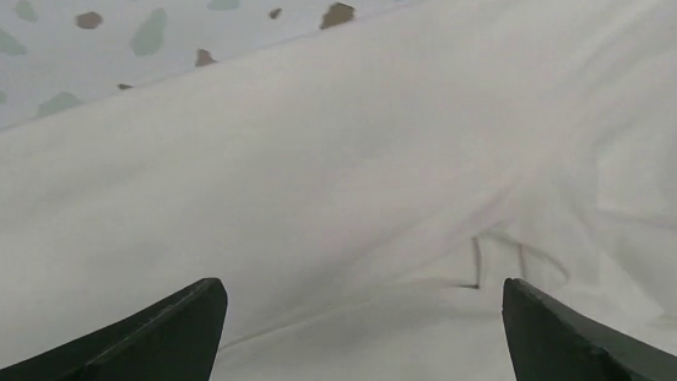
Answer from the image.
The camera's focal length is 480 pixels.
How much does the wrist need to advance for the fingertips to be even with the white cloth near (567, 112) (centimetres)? 12.8 cm.
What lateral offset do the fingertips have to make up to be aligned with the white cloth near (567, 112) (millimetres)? 105 mm right.
